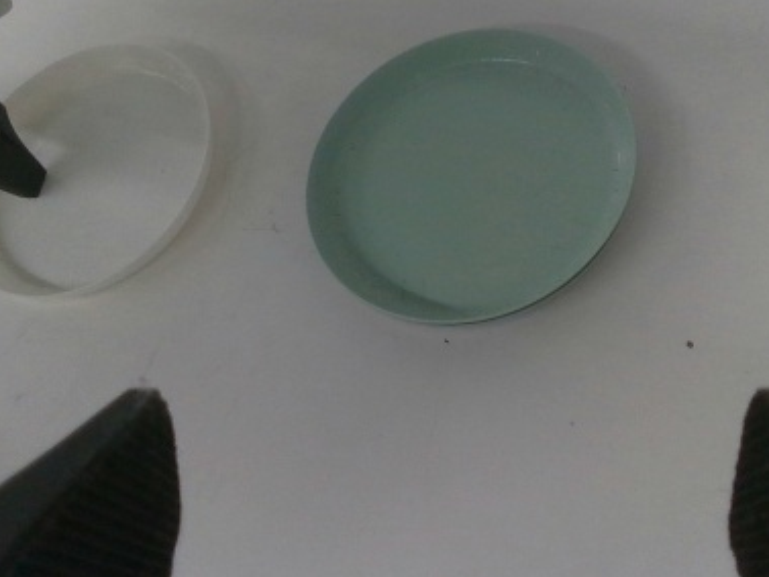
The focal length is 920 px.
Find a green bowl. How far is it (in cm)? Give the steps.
Position in the image: (474, 172)
Opposite edges: (315, 239), (628, 114)
Size in the image = sqrt((628 - 315)^2 + (239 - 114)^2) = 337 px
Actual size: about 18.6 cm
Depth = focal length * actual size / size in the image = 920 * 18.6 / 337 = 50.8 cm
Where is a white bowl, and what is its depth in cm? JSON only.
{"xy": [90, 174], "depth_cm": 61.6}
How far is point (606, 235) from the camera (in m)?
0.468
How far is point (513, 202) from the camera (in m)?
0.509
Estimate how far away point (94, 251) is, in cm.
58.6
